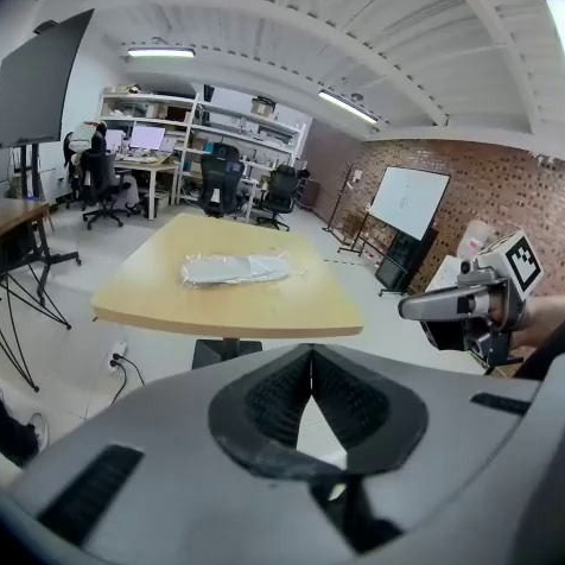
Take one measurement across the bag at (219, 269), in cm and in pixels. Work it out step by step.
Actual span ≈ 28.6 cm
Opposite edges: (180, 271), (291, 268)
Span in pixels = √((291 - 180)² + (271 - 268)²) = 111 px
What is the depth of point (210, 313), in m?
0.299
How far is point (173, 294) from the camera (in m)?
0.302
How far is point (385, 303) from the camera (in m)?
2.031
